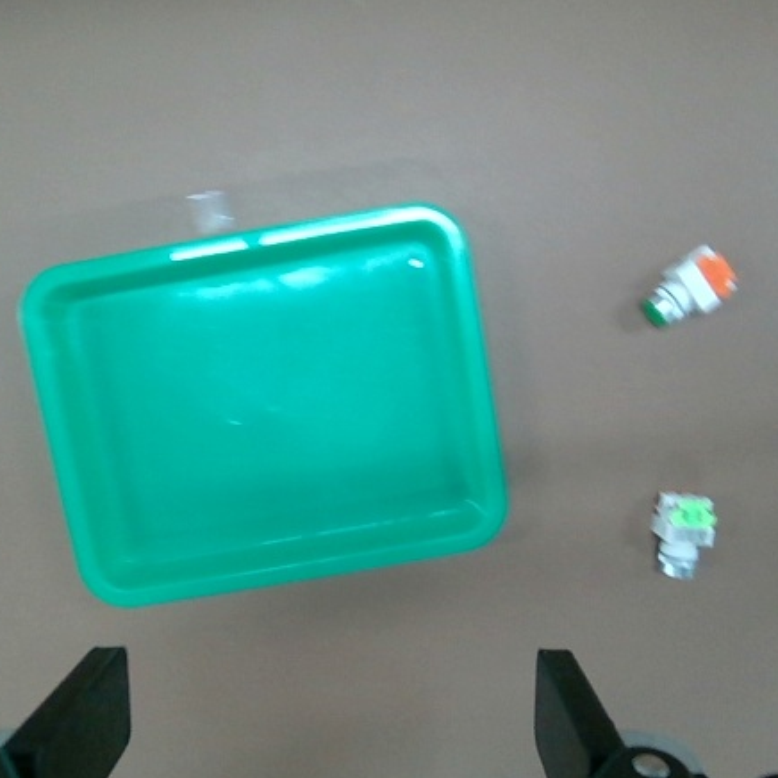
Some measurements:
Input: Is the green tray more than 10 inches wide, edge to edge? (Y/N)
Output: Y
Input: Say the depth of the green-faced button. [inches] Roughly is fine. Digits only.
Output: 21
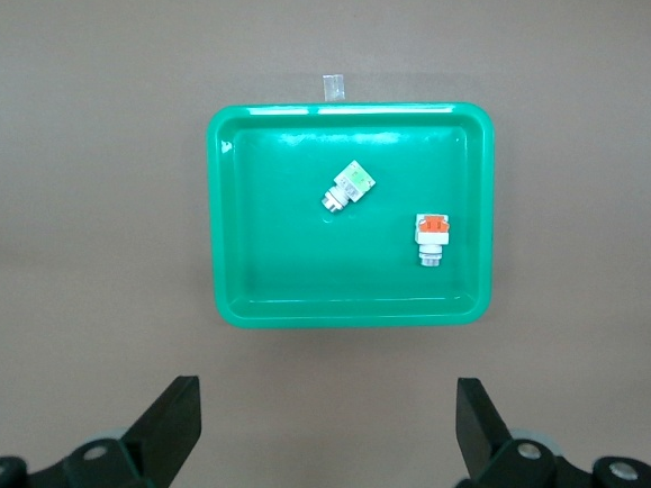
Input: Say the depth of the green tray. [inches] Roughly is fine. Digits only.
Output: 21
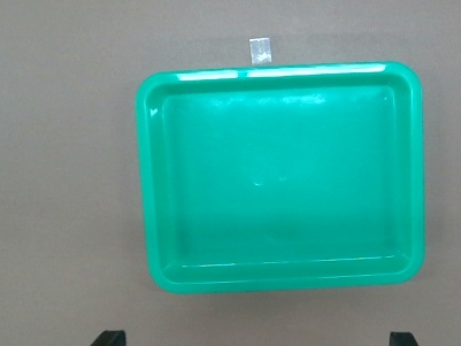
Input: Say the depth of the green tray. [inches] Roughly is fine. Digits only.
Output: 22
